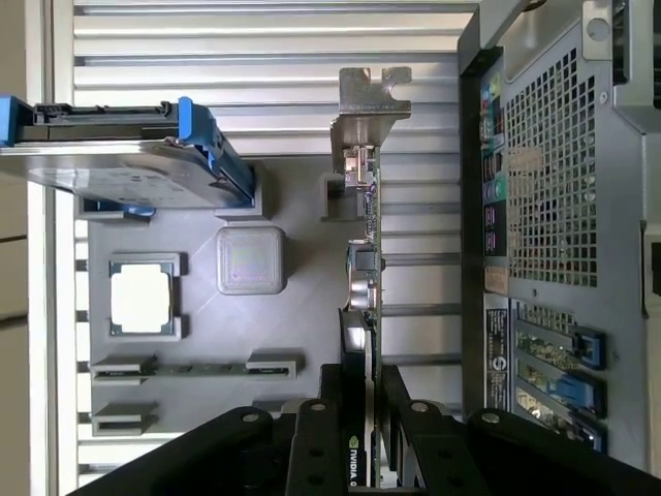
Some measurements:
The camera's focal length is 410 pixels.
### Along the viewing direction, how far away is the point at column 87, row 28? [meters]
Close to 0.316 meters.

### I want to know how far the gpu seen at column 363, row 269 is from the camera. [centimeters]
That's 17.0 centimeters.

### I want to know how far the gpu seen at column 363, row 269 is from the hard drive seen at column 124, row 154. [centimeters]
My estimate is 10.9 centimeters.

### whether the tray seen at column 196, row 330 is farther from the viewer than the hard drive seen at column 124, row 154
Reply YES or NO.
YES.

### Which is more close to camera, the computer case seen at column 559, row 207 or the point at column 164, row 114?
Looks like the point at column 164, row 114.

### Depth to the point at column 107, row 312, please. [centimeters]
It's 30.6 centimeters away.

